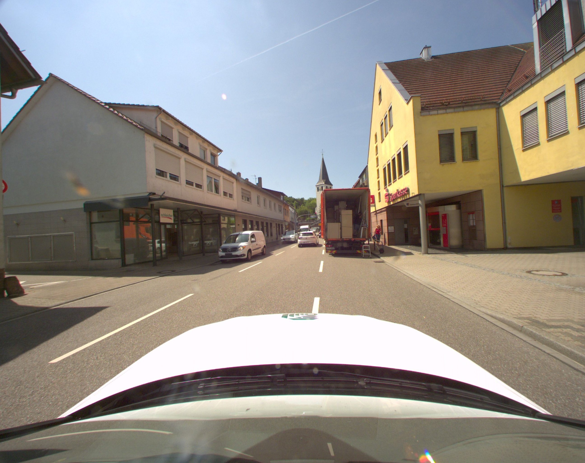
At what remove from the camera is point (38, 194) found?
492 inches

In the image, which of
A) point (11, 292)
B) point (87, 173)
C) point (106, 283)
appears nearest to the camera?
point (11, 292)

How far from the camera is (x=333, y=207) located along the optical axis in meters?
19.3

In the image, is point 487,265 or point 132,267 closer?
point 487,265

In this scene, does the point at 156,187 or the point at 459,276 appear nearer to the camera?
the point at 459,276

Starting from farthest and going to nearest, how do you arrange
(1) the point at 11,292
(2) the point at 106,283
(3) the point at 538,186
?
(3) the point at 538,186 > (2) the point at 106,283 > (1) the point at 11,292

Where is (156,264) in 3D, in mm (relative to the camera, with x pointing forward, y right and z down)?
(12325, -7879, 1914)

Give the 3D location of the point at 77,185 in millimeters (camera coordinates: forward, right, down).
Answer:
(11934, -11954, -2420)

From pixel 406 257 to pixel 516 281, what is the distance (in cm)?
526

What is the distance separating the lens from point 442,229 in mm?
13213

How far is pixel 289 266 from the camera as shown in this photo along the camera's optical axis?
9554 mm

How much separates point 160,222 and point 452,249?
648 inches

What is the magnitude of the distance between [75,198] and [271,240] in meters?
22.0

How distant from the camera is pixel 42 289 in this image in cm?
710

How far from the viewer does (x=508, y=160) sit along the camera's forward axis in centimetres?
1046

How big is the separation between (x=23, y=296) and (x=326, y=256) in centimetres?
1151

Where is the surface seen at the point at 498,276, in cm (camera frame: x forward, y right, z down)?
(603, 558, 126)

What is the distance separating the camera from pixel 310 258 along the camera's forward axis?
12197 mm

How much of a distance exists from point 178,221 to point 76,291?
7.26 m

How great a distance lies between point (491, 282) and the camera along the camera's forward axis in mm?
5559

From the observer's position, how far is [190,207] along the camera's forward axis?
13.8 metres

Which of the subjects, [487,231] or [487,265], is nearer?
[487,265]

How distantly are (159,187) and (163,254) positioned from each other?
4861 millimetres
